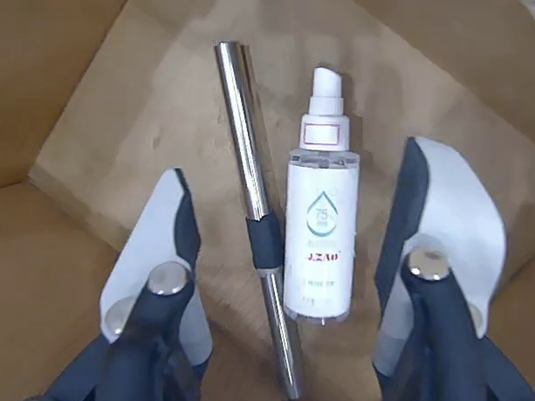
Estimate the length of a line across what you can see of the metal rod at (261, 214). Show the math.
Actual size ≈ 22.7 cm
Endpoints: (230, 41), (296, 400)
Apparent size = √((296 − 230)² + (400 − 41)²) = 365 px
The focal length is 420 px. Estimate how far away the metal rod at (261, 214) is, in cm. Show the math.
Depth = focal length × actual size / apparent size = 420 × 22.7 / 365 = 26.1 cm
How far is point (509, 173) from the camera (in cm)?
24.8
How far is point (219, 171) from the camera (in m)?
0.267
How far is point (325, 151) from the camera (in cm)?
22.3
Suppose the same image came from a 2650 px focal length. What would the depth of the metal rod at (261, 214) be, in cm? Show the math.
Depth = focal length × actual size / apparent size = 2650 × 22.7 / 365 = 164.8 cm
